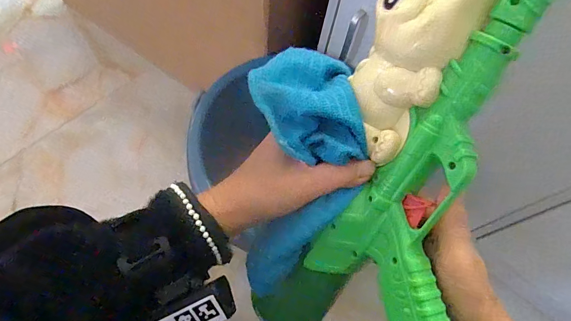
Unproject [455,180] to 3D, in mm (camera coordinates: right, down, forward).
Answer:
(104, 12, 217)

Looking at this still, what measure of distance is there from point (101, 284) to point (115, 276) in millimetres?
13

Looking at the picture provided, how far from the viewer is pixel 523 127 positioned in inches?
21.23

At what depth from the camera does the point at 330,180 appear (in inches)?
9.86

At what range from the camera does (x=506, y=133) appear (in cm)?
56.5

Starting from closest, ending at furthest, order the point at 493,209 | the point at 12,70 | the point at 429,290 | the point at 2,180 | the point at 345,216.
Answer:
1. the point at 429,290
2. the point at 345,216
3. the point at 493,209
4. the point at 2,180
5. the point at 12,70

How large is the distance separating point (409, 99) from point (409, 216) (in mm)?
80

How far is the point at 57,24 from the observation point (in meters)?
1.003

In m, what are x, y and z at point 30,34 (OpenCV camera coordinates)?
(-0.703, -0.348, 0.973)

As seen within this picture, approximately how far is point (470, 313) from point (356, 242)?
0.084m

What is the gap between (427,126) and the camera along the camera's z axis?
0.736 feet

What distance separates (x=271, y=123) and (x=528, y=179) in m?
0.489

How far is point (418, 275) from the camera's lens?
231mm

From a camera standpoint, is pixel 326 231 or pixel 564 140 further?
pixel 564 140

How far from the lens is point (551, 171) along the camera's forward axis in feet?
1.660

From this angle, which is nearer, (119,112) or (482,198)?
(482,198)

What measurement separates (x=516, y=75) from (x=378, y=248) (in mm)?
442

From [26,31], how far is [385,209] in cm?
114.0

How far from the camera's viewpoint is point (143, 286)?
33.4cm

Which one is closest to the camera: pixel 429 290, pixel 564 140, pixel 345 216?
pixel 429 290

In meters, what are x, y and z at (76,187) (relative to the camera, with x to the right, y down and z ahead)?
(-0.469, 0.061, 0.791)

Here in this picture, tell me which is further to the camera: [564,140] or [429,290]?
[564,140]

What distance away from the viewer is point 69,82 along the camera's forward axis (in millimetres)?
902
